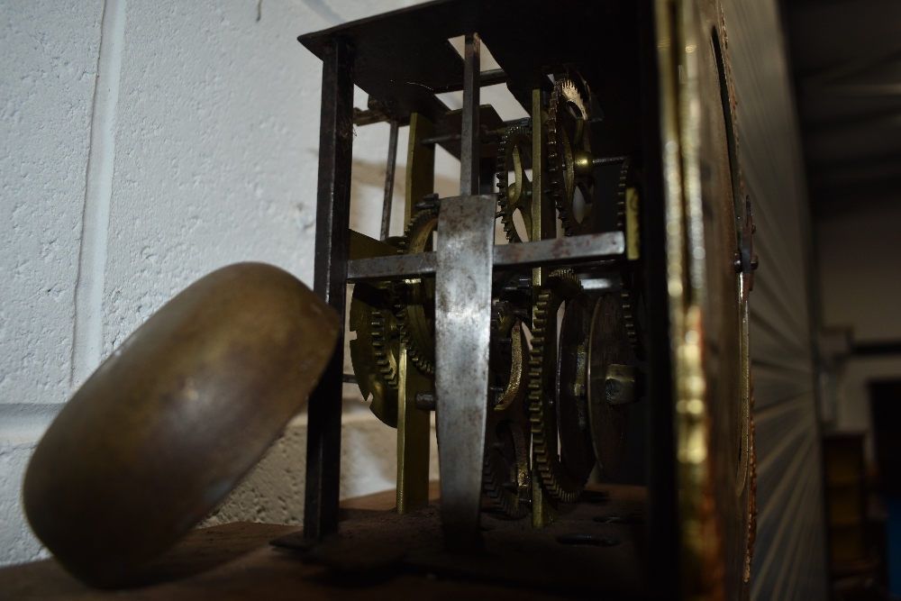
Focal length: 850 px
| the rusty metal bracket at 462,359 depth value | 0.352 m. |
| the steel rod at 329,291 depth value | 0.377 m. |
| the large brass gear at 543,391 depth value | 0.380 m. |
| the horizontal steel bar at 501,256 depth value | 0.351 m. |
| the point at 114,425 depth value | 0.286 m. |
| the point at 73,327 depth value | 0.400 m. |
